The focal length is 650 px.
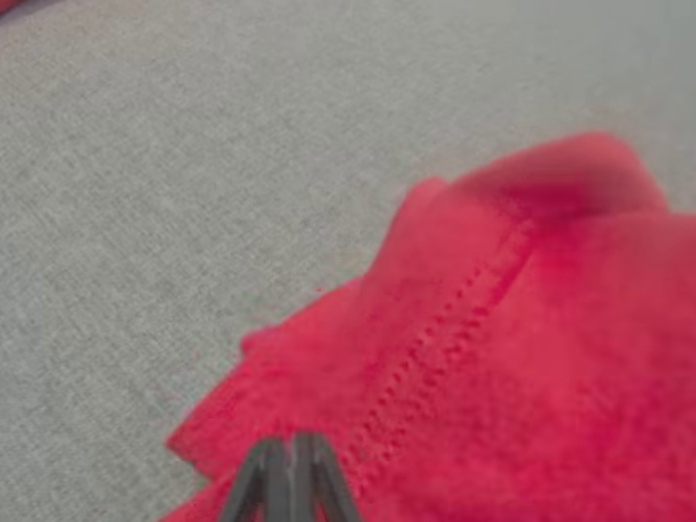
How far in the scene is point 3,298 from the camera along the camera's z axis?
15.7 cm

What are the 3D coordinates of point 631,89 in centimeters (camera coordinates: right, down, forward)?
(8.7, -5.3, 22.2)

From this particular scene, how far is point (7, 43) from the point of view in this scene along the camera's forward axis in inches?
9.83

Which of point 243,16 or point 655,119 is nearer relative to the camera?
point 655,119

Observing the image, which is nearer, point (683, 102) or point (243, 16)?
point (683, 102)

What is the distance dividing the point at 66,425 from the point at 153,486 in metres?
0.026

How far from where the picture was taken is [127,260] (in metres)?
0.163

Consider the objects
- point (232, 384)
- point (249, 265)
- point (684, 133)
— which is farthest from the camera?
point (684, 133)

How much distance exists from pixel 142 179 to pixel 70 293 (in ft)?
0.142

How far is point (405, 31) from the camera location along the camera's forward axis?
250 mm

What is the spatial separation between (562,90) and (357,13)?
0.084m

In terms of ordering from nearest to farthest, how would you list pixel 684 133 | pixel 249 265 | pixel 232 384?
1. pixel 232 384
2. pixel 249 265
3. pixel 684 133

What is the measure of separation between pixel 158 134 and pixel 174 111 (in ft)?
0.040

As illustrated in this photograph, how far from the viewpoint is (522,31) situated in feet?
0.818

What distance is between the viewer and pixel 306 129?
0.201 m

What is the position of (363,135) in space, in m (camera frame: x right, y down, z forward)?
(0.004, -0.036, 0.198)

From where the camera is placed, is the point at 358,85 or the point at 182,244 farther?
the point at 358,85

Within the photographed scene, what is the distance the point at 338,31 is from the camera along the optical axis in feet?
0.821

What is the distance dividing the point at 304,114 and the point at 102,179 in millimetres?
63

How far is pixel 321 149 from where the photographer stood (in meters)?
0.193

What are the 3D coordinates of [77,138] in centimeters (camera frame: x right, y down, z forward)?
(-8.4, -3.8, 20.1)

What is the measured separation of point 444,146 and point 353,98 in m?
0.037

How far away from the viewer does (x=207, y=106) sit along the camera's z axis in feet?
0.689
